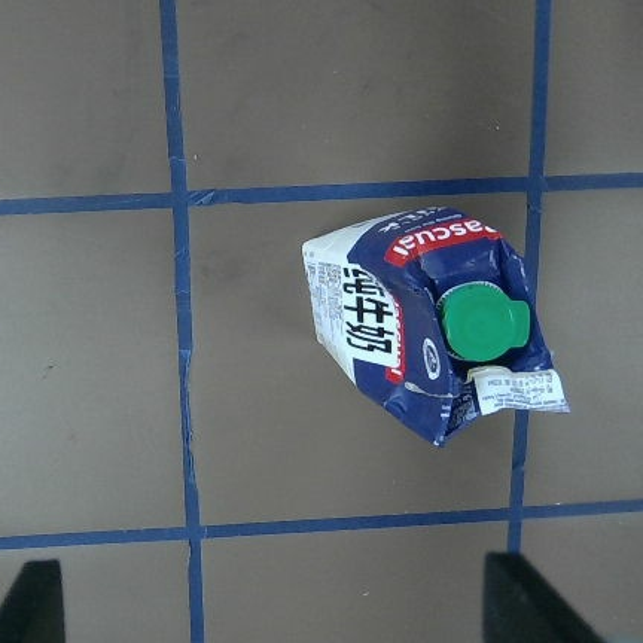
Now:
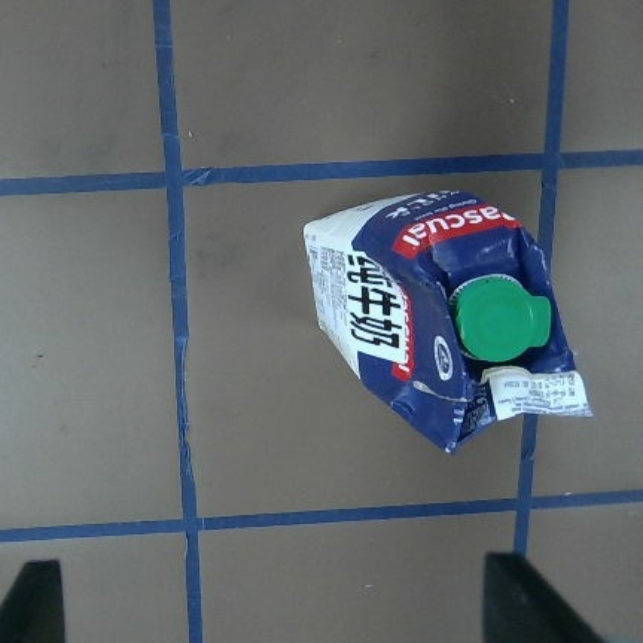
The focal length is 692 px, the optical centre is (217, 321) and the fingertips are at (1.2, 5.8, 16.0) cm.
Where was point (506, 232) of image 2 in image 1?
[488, 244]
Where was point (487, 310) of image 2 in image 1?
[471, 313]
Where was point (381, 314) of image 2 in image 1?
[375, 322]
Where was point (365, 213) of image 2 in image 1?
[359, 229]
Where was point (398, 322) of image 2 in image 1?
[390, 328]
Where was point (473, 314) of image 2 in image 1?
[458, 318]
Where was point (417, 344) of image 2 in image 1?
[408, 348]
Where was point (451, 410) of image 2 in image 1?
[439, 406]
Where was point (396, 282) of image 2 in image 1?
[388, 290]
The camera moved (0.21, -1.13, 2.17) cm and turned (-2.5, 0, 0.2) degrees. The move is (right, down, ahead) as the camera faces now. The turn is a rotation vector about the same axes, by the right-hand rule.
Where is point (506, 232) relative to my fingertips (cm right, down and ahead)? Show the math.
Same point in image 1: (488, 244)
Lens distortion: small
Without the rotation = (488, 244) rotated by (2.5, 0, -0.2) degrees = (489, 212)
Shift in y = 212 - 232 = -20 px
Pixels from centre = 212 - 321 = -109 px
Depth = (focal length × move down - pixels from centre × move ahead) / shift = (692 × (-1.13) - (-109) × 2.17) / (-20) = (-781.96 - (-236.53)) / (-20) = -545.43 / (-20) = 27.3 cm
Right of the camera = (x - centre x) × depth / focal length = (506 - 217) × 27.3 / 692 = 11.4 cm
Down from the camera = (y - centre y) × depth / focal length = (232 - 321) × 27.3 / 692 = -3.5 cm
Offset = (right, down, depth) - fingertips = (11.4, -3.5, 27.3) - (1.2, 5.8, 16.0) = (10.2, -9.3, 11.3) cm
Would closing now pinch that exact spot? no
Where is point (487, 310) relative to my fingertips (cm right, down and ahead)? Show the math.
Same point in image 1: (471, 313)
Lens distortion: small
Without the rotation = (471, 313) rotated by (2.5, 0, -0.2) degrees = (471, 282)
Shift in y = 282 - 310 = -28 px
Pixels from centre = 282 - 321 = -39 px
Depth = (focal length × move down - pixels from centre × move ahead) / shift = (692 × (-1.13) - (-39) × 2.17) / (-28) = (-781.96 - (-84.63)) / (-28) = -697.33 / (-28) = 24.9 cm
Right of the camera = (x - centre x) × depth / focal length = (487 - 217) × 24.9 / 692 = 9.7 cm
Down from the camera = (y - centre y) × depth / focal length = (310 - 321) × 24.9 / 692 = -0.4 cm
Offset = (right, down, depth) - fingertips = (9.7, -0.4, 24.9) - (1.2, 5.8, 16.0) = (8.5, -6.2, 8.9) cm
Would closing now pinch that exact spot? no
